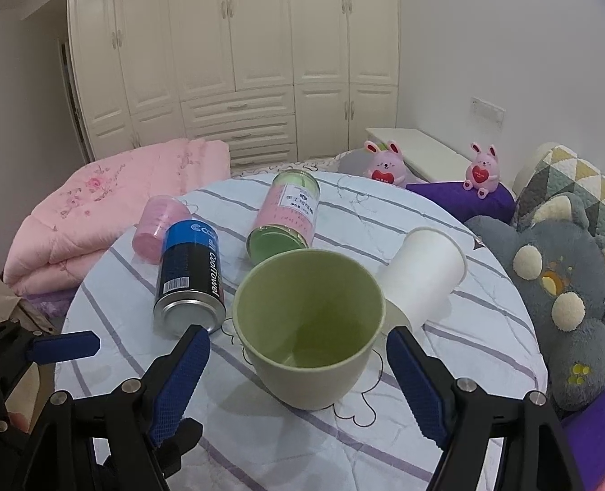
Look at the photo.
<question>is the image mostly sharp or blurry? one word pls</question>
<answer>Sharp</answer>
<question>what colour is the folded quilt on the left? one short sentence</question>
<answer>The folded quilt is pink.</answer>
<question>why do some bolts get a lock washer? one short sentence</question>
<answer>A lock washer helps keep the bolt from working loose under vibration.</answer>
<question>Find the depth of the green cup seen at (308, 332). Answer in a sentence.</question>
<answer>Seen from the camera, the green cup seen at (308, 332) lies at a depth of 20.3 centimetres.</answer>
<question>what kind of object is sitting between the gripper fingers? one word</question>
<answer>Cup</answer>
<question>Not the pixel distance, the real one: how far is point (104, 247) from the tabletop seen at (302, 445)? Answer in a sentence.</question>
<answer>The distance from point (104, 247) to the tabletop seen at (302, 445) is 84.4 centimetres.</answer>
